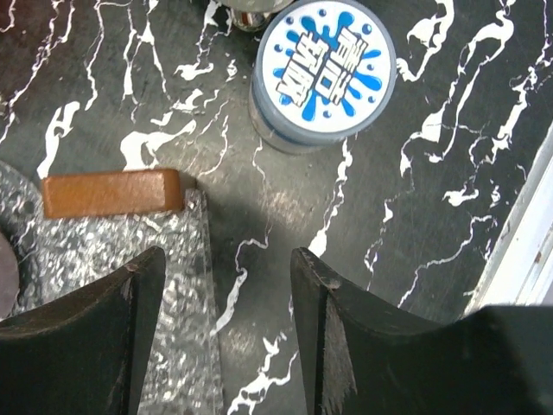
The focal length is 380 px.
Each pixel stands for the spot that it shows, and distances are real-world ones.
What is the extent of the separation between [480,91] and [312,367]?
227mm

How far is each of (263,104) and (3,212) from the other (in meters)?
0.177

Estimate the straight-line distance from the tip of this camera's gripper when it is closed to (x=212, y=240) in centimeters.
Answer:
9.1

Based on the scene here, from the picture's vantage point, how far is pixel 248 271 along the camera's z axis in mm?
240

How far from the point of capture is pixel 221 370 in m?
0.240

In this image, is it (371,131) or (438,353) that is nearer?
(438,353)

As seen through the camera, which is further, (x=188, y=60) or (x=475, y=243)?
(x=475, y=243)

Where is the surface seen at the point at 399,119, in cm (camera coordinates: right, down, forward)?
(7.8, -5.6, 24.8)

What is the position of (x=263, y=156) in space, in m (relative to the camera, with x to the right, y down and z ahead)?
(-0.008, -0.033, 0.238)

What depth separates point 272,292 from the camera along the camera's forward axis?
0.794 feet

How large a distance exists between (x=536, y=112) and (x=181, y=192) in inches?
9.36

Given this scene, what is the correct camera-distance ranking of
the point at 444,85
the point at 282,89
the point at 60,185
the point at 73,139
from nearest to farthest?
the point at 60,185, the point at 282,89, the point at 73,139, the point at 444,85

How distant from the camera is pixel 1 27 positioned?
0.709ft

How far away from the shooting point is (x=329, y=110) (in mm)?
172

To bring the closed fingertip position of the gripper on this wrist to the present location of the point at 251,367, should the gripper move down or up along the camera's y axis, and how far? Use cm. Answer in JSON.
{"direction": "down", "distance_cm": 8.5}

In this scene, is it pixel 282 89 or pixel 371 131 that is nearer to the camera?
pixel 282 89

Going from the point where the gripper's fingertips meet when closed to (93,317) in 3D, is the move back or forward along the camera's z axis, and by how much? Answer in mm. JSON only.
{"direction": "back", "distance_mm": 73}

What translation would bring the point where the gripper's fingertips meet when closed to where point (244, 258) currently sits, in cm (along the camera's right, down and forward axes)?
(-0.1, 1.4, 9.1)

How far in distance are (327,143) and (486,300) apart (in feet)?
0.564

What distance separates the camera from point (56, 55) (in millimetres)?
221

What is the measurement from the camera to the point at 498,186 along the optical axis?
0.257m

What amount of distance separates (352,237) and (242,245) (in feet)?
0.233

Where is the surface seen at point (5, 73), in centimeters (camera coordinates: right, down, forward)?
(-16.8, -8.3, 21.7)

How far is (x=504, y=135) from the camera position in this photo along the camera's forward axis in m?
0.256

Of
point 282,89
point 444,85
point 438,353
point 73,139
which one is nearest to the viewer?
point 438,353

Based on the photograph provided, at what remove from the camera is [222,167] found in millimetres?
235

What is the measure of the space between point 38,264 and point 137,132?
104 mm
